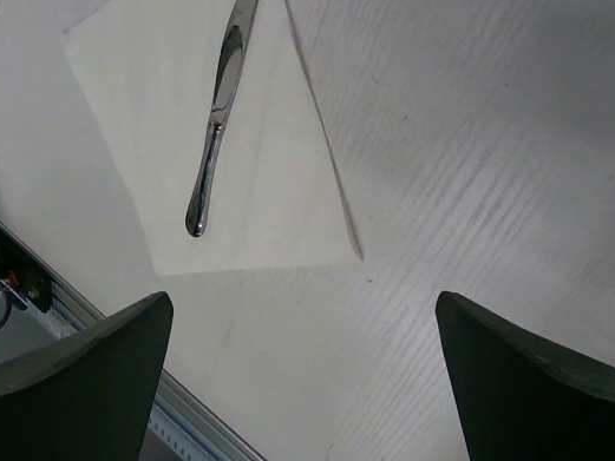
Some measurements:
camera depth of pixel (290, 229) ... 29.5 cm
pixel (337, 33) camera distance ... 22.9 cm
dist pixel (582, 64) to pixel (290, 229) ... 17.6 cm
Euclidean pixel (373, 208)–pixel (385, 176) ... 2.1 cm
